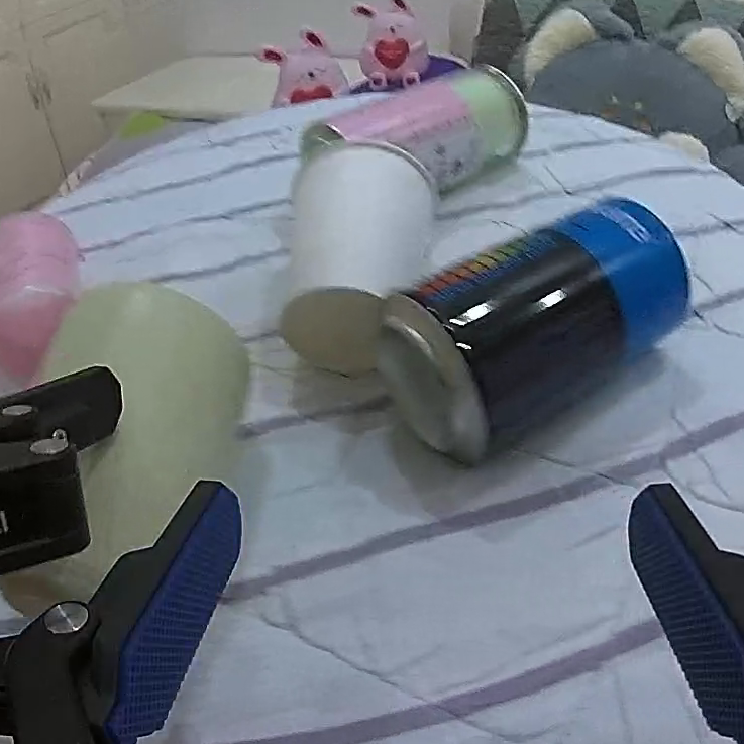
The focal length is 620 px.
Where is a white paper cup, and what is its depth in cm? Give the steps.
Location: (361, 202)
Endpoints: (292, 252), (426, 265)
Apparent size = √((426 − 292)² + (265 − 252)²) = 135 px
Actual size ≈ 5.5 cm
Depth = focal length × actual size / apparent size = 620 × 5.5 / 135 = 25.3 cm
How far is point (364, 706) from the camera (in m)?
0.15
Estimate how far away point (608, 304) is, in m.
0.20
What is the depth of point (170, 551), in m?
0.09
